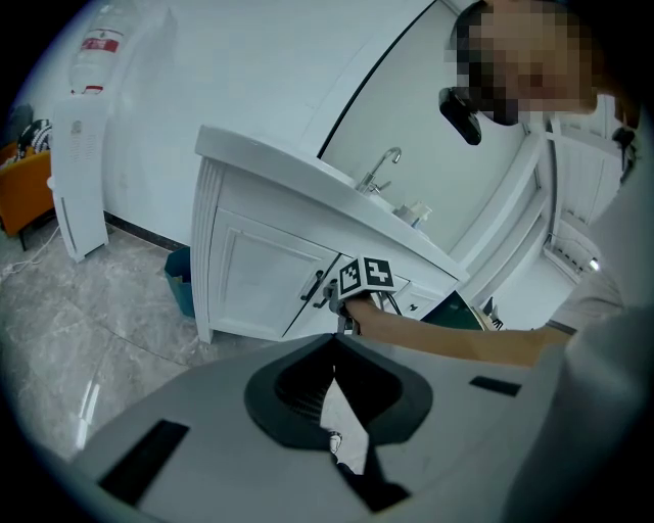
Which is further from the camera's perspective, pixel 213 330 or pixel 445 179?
pixel 445 179

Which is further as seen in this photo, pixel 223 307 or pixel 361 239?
pixel 223 307

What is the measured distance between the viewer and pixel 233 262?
335 mm

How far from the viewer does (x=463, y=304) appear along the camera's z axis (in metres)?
0.667

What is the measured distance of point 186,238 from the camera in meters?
0.552

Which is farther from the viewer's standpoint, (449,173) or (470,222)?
(470,222)

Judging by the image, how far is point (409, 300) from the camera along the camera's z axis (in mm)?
555

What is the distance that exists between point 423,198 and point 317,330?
1.103 m

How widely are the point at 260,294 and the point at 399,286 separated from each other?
17.41 inches

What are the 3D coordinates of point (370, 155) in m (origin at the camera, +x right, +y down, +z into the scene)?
(0.231, -0.598, 0.767)

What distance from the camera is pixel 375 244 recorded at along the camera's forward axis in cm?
37.1

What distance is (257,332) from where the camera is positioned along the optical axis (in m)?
0.532

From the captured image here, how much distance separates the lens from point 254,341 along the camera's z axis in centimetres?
67.5

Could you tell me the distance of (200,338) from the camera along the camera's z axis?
51.3 centimetres

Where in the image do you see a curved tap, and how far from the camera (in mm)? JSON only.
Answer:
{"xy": [369, 178], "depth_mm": 657}

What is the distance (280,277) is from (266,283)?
0.046m

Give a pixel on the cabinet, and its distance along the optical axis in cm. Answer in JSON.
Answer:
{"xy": [255, 275], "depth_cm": 37.2}

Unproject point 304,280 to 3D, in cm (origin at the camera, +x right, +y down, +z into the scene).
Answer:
(-7.0, 5.5, 41.0)

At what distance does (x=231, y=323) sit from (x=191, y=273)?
9.69 inches

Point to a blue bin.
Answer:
(180, 282)
